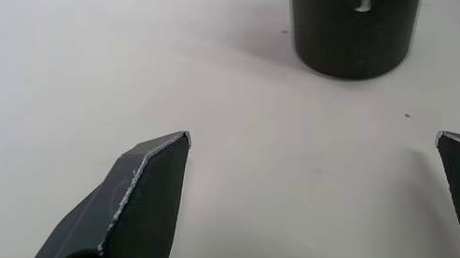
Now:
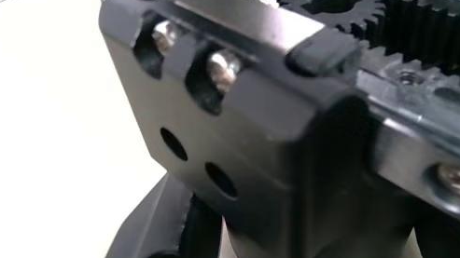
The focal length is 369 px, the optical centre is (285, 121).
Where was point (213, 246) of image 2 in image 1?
on the gripper
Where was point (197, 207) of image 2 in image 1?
on the gripper
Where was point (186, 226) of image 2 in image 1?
on the gripper
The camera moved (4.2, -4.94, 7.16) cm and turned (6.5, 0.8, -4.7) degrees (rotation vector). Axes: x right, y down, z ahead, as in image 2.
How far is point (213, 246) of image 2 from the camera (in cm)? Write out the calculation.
Match in image 1: it moves with the camera, so can't triangulate
Estimated depth ≈ 7.1 cm
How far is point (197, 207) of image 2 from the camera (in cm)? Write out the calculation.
Match in image 1: it moves with the camera, so can't triangulate
Estimated depth ≈ 6.5 cm
